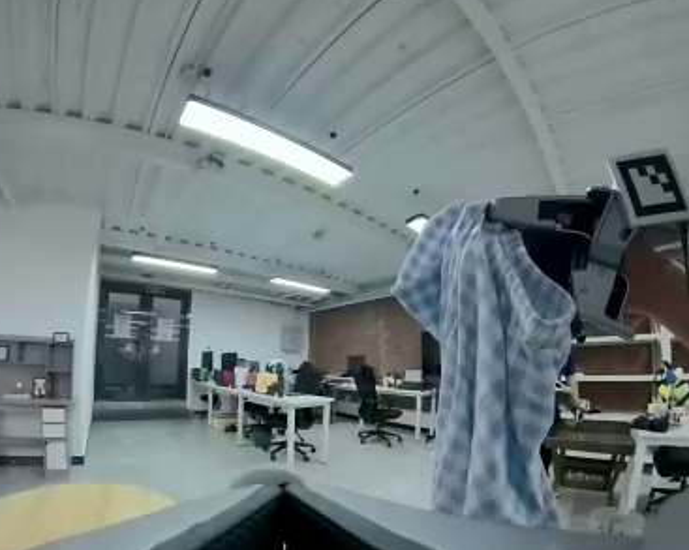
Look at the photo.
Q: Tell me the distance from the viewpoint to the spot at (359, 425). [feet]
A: 15.7 ft.
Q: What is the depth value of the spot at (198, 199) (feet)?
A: 9.3 ft.
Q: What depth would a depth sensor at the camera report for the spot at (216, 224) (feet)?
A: 11.2 ft.
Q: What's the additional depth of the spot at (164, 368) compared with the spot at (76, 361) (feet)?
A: 7.8 ft.
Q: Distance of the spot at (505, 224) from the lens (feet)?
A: 0.9 ft.
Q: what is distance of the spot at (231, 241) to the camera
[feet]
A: 12.8 ft.
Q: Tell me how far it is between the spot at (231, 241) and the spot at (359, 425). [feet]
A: 12.8 ft.
